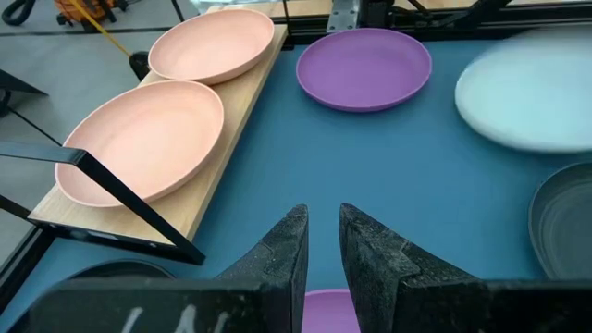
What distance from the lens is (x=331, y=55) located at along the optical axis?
48.7 centimetres

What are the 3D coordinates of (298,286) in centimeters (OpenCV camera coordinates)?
(0.0, 2.7, 7.0)

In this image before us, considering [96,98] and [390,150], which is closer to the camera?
[390,150]

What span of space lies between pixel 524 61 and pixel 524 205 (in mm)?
246

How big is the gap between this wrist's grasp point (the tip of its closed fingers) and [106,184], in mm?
154

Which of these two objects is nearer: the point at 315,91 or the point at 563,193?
the point at 563,193

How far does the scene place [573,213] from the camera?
11.30 inches

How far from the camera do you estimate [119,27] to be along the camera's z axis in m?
2.974

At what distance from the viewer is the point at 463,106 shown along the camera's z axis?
1.250 ft

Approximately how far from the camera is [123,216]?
1.009 feet

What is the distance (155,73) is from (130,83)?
2155 mm

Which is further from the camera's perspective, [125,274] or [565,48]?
[565,48]

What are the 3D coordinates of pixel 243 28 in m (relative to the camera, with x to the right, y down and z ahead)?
(-0.091, -0.235, 0.496)

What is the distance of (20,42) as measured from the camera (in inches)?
118.13

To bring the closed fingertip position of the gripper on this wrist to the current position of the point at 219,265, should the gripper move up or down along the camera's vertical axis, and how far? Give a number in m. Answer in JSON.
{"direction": "down", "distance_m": 0.081}

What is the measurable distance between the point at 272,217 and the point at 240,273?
0.280m

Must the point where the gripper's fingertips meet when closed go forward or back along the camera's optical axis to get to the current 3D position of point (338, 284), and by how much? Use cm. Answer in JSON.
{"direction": "forward", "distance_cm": 17.5}

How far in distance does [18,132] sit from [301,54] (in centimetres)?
251.2

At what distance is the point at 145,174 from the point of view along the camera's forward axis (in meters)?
0.344

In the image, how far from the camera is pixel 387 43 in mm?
486

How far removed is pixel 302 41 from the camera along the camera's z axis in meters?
0.543

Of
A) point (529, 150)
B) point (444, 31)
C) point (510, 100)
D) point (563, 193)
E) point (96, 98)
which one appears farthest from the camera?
point (96, 98)

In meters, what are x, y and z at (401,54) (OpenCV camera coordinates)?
(0.163, -0.183, 0.470)

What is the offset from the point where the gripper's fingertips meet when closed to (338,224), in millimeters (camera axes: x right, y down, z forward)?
(32, 39, 212)

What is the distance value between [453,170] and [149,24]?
131.93 inches

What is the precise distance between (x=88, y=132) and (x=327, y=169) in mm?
298

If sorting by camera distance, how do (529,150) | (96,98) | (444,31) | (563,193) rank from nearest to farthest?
(563,193) → (529,150) → (444,31) → (96,98)
